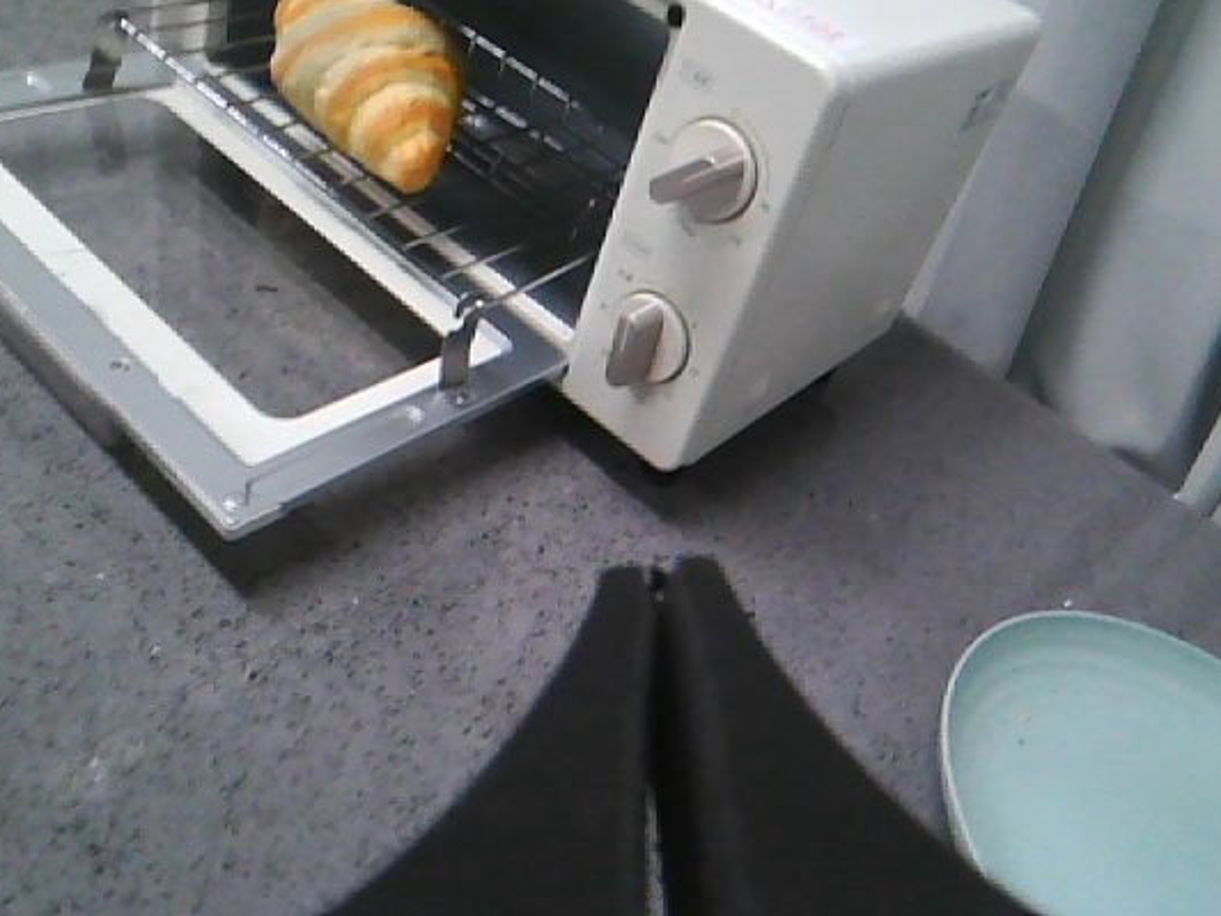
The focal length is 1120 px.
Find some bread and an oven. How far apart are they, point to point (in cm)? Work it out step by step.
Bread: at (366, 65), depth: about 48.1 cm
Oven: at (733, 99), depth: about 39.3 cm
Difference in the image plane: about 15.5 cm
Depth difference = 48.1 - 39.3 = 8.8 cm
Distance = sqrt(difference in the image plane^2 + depth difference^2) = sqrt(15.5^2 + 8.8^2) = 17.8 cm
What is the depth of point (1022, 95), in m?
0.617
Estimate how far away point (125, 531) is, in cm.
38.6
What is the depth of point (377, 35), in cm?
48.8
